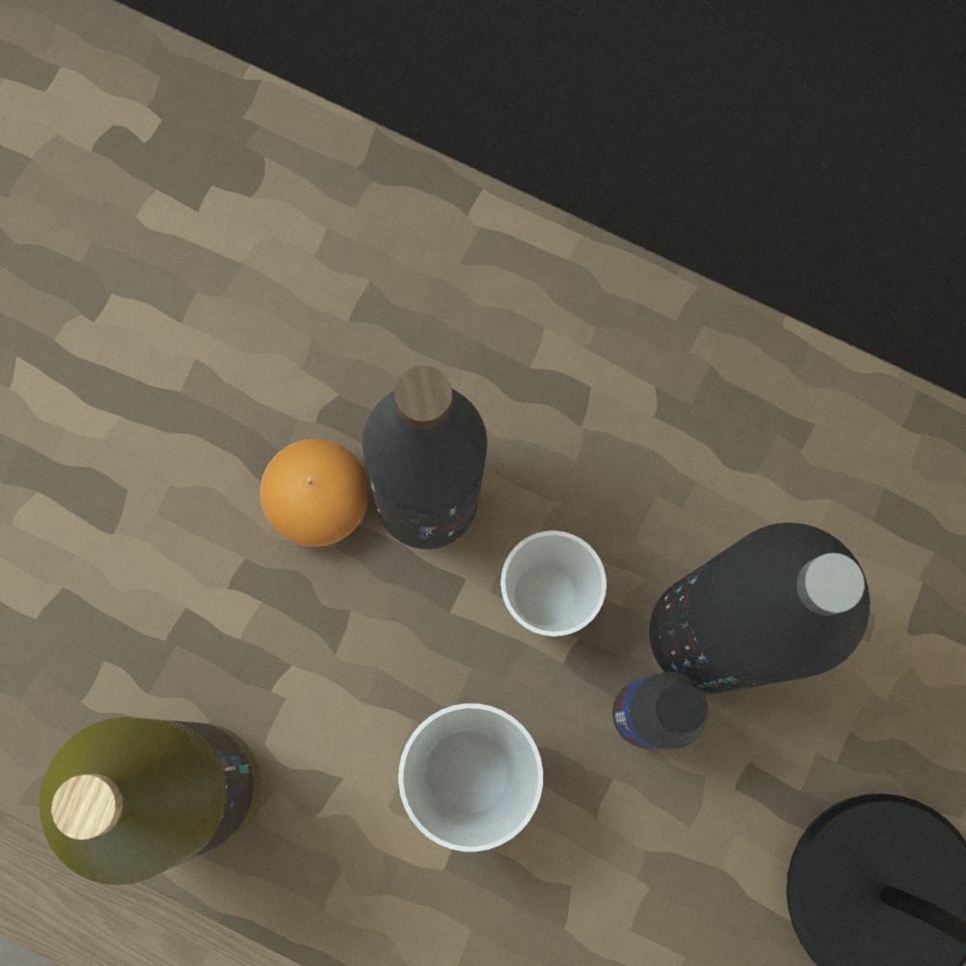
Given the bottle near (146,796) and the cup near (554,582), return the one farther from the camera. The cup
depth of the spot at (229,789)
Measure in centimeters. 78.8 centimetres
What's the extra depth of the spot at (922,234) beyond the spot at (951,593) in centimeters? 23.4 centimetres
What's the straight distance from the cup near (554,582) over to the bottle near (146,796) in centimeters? 38.4 centimetres
